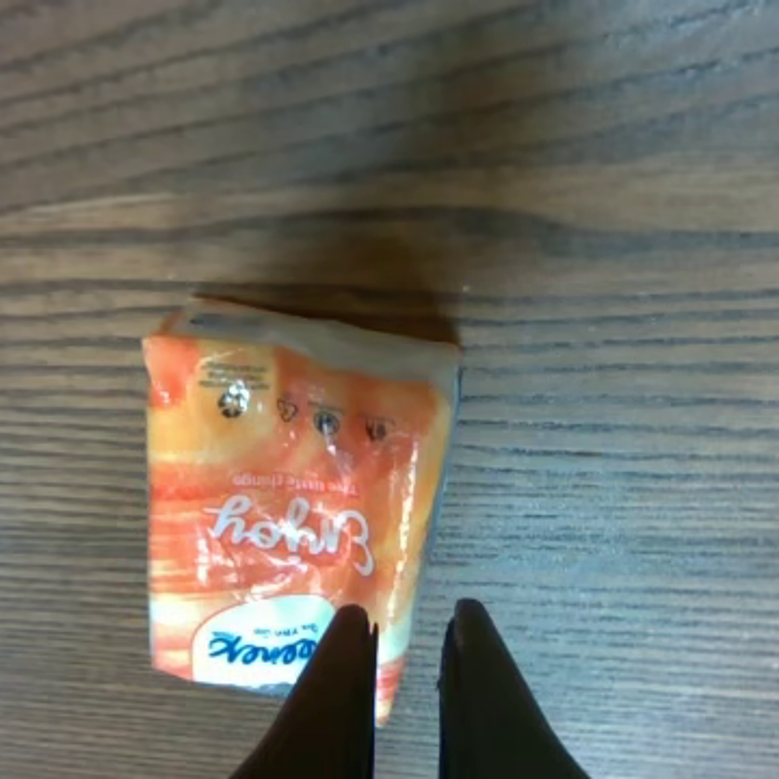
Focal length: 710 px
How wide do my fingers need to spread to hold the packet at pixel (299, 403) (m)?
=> Close to 0.048 meters.
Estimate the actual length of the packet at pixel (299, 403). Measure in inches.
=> Estimated 2.7 inches.
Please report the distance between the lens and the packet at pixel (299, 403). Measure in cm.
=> Maybe 11.4 centimeters.
